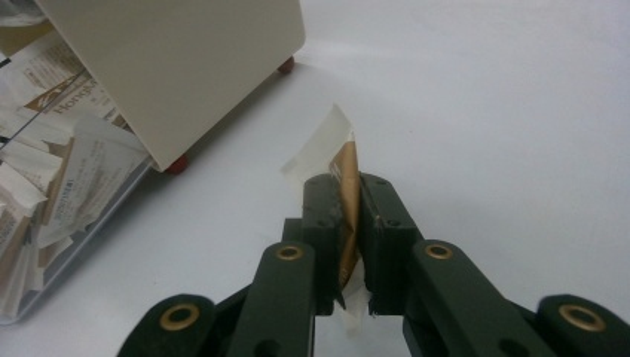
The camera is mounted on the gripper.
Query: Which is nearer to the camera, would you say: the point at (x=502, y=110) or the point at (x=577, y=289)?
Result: The point at (x=577, y=289)
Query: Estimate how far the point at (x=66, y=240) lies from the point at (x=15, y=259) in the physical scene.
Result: About 1.9 centimeters
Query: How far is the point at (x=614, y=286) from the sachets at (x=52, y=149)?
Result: About 25.5 centimeters
